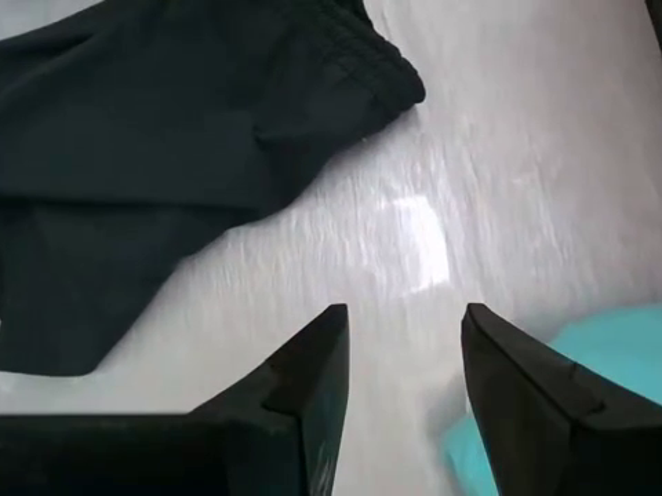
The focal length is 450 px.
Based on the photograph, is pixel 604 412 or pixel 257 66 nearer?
pixel 604 412

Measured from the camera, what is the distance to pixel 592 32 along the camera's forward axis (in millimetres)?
461

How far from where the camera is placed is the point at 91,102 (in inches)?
17.65

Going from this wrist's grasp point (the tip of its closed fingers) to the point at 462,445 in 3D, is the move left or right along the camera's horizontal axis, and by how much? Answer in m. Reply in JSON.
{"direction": "right", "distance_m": 0.091}

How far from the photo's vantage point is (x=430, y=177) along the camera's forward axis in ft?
1.456

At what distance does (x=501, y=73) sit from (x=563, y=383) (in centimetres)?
46.6

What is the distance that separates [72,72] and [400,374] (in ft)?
1.424

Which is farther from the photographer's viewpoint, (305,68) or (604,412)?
(305,68)

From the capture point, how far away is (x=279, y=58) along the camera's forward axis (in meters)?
0.449

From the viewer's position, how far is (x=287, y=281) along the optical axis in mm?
432

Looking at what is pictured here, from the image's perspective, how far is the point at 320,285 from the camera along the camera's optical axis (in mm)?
431

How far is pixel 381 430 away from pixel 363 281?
13.9 centimetres

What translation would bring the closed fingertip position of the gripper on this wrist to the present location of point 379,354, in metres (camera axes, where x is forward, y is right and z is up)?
(0.312, 0.029, -0.082)

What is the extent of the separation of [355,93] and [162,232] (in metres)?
0.225

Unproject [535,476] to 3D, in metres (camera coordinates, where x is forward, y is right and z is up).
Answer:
(0.066, 0.031, -0.035)

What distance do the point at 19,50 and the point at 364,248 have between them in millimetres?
390

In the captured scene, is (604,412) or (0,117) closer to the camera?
(604,412)

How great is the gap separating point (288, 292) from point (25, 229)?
25.3cm

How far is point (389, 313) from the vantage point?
42.5 centimetres

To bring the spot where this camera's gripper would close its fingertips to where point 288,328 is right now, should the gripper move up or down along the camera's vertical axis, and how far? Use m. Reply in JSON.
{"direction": "down", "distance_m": 0.057}

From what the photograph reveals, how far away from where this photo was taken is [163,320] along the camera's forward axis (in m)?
0.429

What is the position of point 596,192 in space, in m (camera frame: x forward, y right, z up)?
(0.438, 0.273, 0.057)

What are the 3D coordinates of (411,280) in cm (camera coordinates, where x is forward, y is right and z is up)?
(43.0, 7.9, -3.1)

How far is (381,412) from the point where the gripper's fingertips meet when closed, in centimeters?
33.4

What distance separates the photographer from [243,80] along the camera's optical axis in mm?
448
